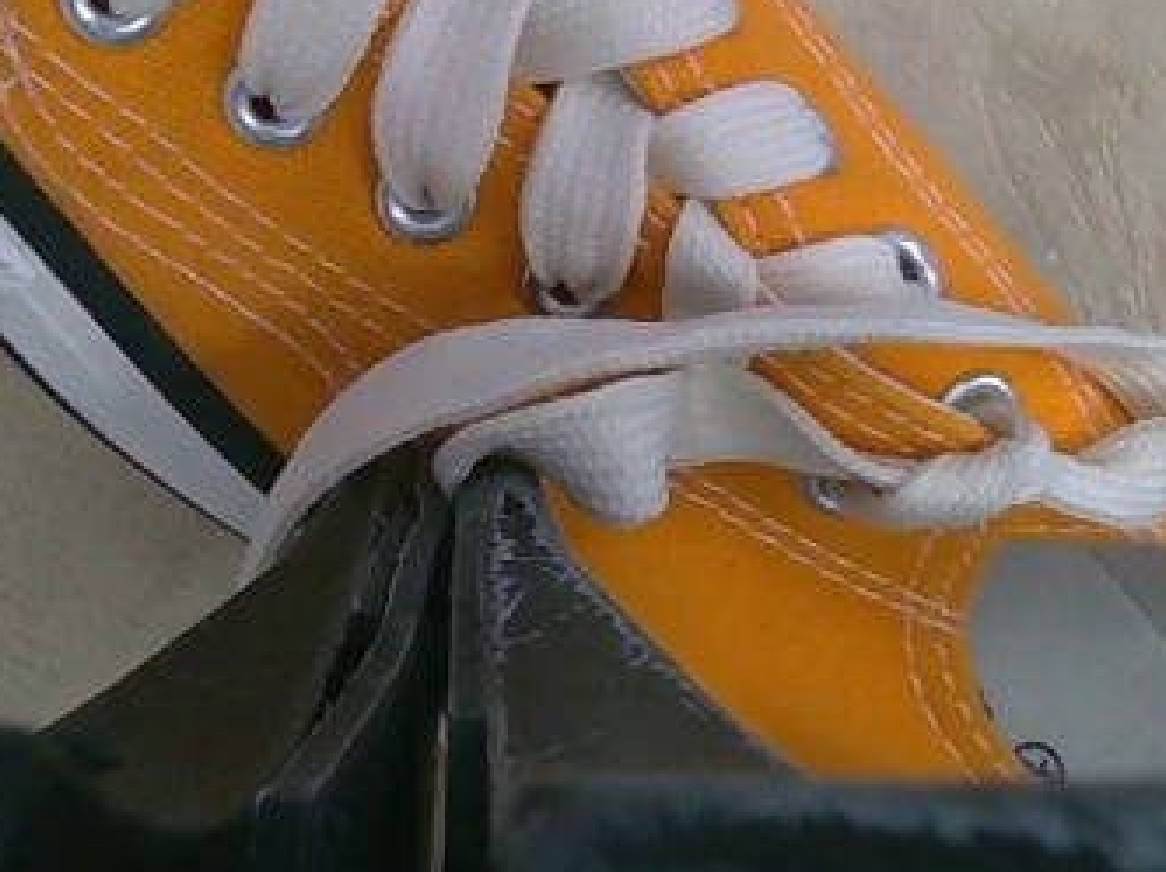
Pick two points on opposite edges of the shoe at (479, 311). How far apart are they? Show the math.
True size ≈ 7.7 cm
Endpoints: (243, 529), (808, 10)
Size in the image = sqrt((808 - 243)^2 + (529 - 10)^2) = 767 px
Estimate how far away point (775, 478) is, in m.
0.143
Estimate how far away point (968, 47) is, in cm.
23.1
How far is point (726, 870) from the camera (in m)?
0.031
